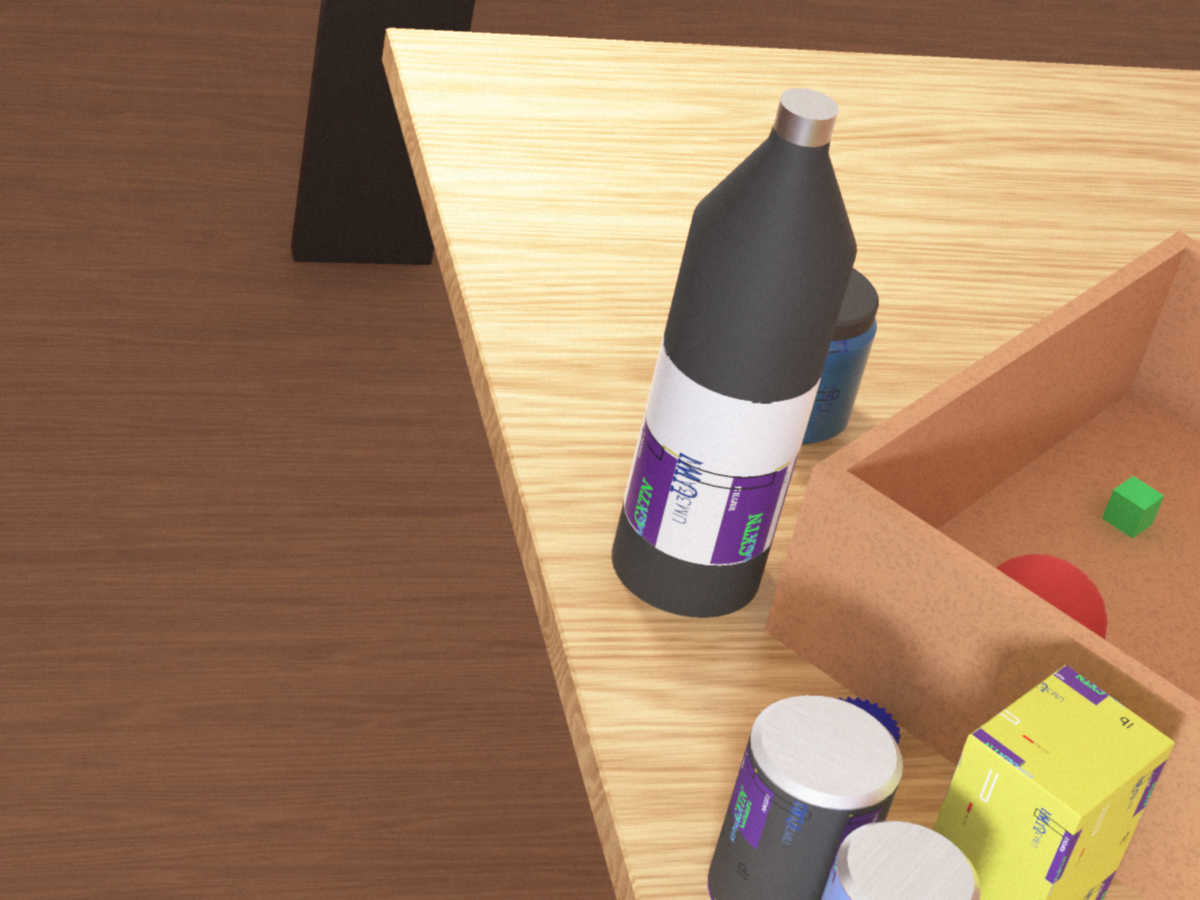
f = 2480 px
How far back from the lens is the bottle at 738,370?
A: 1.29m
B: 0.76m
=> A
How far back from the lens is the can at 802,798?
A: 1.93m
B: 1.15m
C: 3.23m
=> B
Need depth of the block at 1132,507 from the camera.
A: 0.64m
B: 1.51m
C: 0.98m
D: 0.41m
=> B
